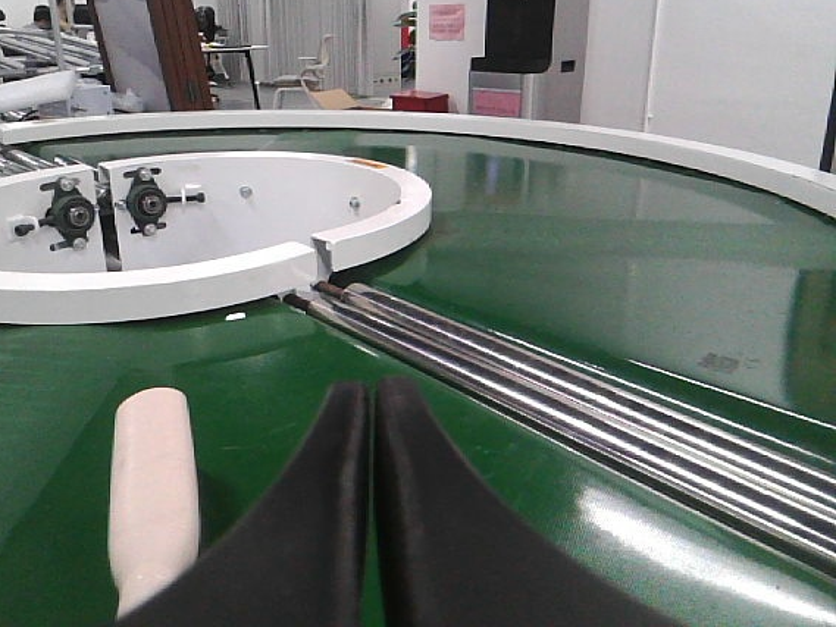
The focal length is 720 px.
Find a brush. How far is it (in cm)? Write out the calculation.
Position in the image: (153, 502)
Opposite edges: (109, 502), (199, 502)
Apparent size = 199 − 109 = 90 px
Physical size ≈ 4.1 cm
Distance from the camera = focal length × physical size ÷ apparent size = 720 × 4.1 ÷ 90 = 32.8 cm
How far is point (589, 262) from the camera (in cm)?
76.9
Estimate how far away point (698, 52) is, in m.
3.428
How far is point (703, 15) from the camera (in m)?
3.375
